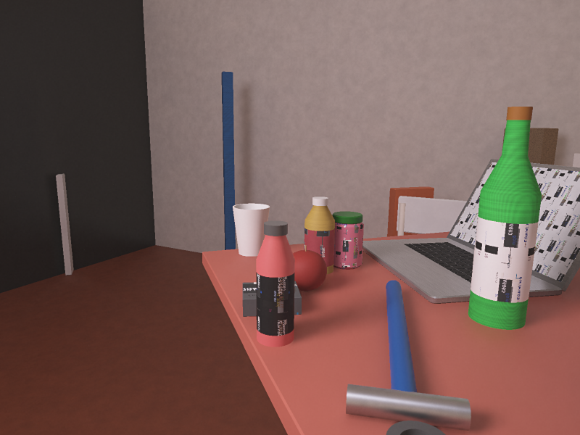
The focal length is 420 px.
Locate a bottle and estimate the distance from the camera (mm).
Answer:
[506, 232], 565 mm

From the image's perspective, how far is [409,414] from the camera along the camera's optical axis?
15.22 inches

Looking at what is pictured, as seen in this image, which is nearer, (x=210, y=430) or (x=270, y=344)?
(x=270, y=344)

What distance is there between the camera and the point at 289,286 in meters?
0.526

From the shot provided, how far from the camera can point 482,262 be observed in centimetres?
59.4

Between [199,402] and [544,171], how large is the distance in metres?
1.579

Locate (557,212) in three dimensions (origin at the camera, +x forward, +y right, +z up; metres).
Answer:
(0.791, 0.497, 0.009)

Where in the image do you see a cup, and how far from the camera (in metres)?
[250,227], 0.898 metres

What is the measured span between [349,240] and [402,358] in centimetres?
37.5

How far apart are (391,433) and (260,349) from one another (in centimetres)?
21.1

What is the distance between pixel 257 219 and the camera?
896 millimetres

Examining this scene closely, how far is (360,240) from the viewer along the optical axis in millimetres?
832

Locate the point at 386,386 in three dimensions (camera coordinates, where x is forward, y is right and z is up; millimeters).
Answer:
(453, 102, -181)

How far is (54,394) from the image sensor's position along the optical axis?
1.861 metres

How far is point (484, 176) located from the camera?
1.029 m

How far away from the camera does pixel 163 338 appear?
236.3cm

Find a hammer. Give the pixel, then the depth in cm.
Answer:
[404,382], 41.7 cm

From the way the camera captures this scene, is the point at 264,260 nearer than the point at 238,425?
Yes

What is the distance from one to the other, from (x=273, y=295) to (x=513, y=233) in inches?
12.89

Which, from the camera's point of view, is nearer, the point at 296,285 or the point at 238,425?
the point at 296,285
